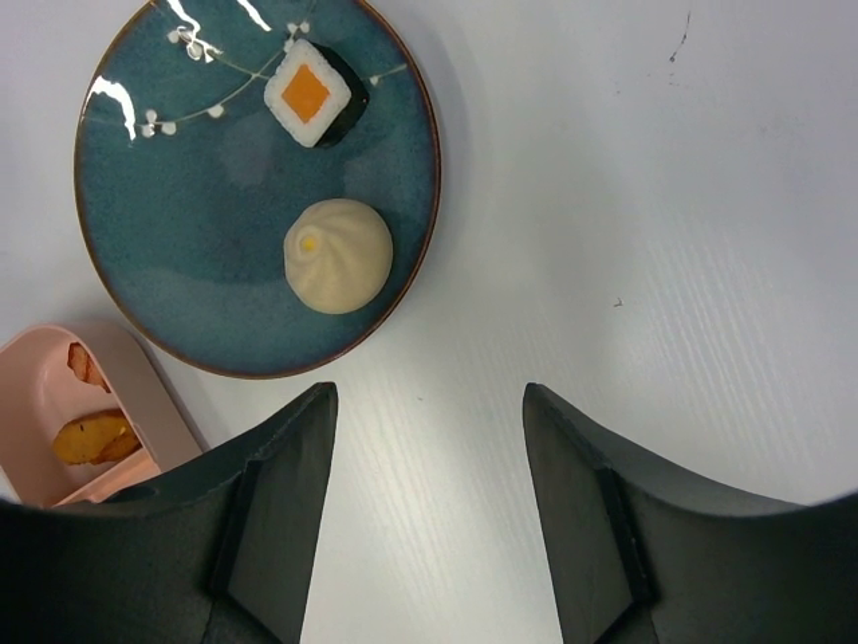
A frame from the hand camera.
A person stands in front of the camera, facing it. Which of their hands, left or right, is farther from the teal plate @ <192, 197>?
(A) left (B) right
-> (A)
Scanning the gripper right-to-left across the camera view, does it line up with the beige dumpling after or before crossing where it is now?
(A) before (B) after
-> (B)
